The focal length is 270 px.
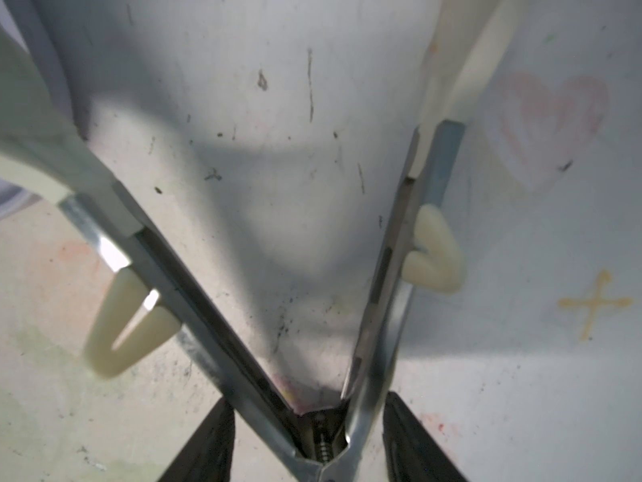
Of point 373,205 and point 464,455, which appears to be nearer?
point 373,205

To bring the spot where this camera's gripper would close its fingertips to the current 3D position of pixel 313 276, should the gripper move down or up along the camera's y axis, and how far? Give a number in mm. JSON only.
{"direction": "up", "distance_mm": 42}

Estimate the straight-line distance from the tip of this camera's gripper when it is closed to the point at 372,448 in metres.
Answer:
0.056

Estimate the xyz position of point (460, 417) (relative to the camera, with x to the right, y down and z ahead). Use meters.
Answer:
(0.060, 0.072, 0.120)

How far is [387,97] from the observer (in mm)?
88

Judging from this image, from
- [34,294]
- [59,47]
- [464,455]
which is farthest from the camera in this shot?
[464,455]

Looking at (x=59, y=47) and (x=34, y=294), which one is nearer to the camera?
(x=59, y=47)

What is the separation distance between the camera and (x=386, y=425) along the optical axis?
3.54 inches

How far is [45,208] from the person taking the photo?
0.092 metres

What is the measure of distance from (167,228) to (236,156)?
36 mm

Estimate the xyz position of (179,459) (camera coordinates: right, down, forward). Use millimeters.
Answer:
(-36, 52, 65)

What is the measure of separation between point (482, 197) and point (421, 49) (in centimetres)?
4.8

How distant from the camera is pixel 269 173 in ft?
0.303

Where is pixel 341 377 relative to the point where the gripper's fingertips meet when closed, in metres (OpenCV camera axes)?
(0.016, 0.000, 0.021)

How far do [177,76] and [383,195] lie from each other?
0.075 meters

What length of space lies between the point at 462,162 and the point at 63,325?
163 mm

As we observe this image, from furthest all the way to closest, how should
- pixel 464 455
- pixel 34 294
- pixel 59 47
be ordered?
pixel 464 455
pixel 34 294
pixel 59 47

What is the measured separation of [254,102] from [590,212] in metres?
0.118

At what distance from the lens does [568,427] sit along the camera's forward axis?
4.84 inches

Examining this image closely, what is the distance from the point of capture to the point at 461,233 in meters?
0.100

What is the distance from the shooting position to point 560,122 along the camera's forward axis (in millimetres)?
92

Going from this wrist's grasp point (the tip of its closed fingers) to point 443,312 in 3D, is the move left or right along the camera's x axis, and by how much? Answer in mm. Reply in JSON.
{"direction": "right", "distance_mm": 54}

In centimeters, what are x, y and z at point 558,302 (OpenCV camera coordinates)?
(8.9, 2.2, 10.8)

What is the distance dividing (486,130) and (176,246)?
0.112 meters

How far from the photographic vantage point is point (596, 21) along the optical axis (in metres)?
0.085

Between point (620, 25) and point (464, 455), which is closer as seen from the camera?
point (620, 25)

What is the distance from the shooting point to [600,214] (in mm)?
99
